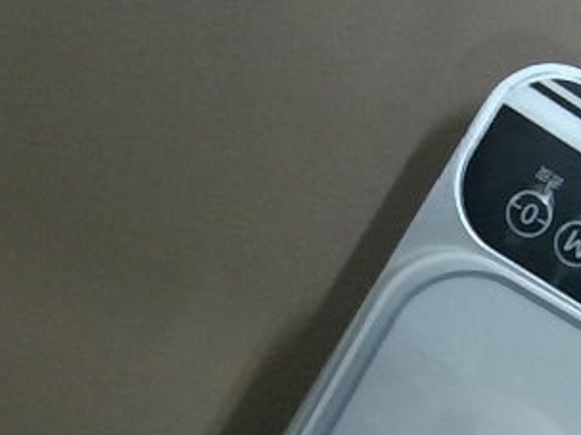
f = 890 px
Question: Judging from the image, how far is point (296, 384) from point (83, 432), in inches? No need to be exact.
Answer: about 2 inches

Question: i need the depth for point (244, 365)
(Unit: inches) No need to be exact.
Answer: about 9 inches

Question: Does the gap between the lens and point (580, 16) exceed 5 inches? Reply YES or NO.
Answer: YES

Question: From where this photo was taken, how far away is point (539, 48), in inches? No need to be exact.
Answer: about 9 inches

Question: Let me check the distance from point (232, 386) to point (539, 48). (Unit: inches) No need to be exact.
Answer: about 5 inches

